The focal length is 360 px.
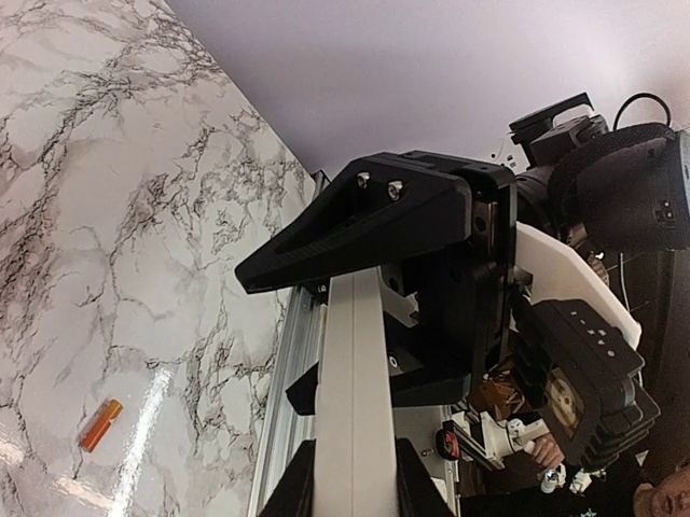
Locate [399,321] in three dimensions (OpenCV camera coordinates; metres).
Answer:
(0.025, 0.029, 0.187)

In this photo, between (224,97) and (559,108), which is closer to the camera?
(559,108)

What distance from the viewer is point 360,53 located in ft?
1.830

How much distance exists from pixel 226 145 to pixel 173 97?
104 mm

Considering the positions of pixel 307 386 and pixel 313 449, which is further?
pixel 307 386

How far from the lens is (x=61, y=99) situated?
0.798 feet

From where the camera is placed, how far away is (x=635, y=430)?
0.235 feet

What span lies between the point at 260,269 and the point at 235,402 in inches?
9.61

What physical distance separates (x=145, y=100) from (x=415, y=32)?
443 mm

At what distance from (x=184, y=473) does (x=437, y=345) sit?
21.9cm

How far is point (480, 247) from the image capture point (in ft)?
0.450

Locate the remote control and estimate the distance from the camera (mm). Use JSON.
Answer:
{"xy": [354, 397], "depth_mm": 92}

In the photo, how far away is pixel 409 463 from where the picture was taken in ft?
0.249

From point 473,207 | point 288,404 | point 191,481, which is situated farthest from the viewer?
point 288,404

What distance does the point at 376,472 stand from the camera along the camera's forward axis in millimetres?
73

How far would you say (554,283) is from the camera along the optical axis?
12.3 centimetres

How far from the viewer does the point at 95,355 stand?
0.212 meters

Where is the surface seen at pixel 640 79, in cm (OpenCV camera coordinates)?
(59.0, -38.1, 51.2)
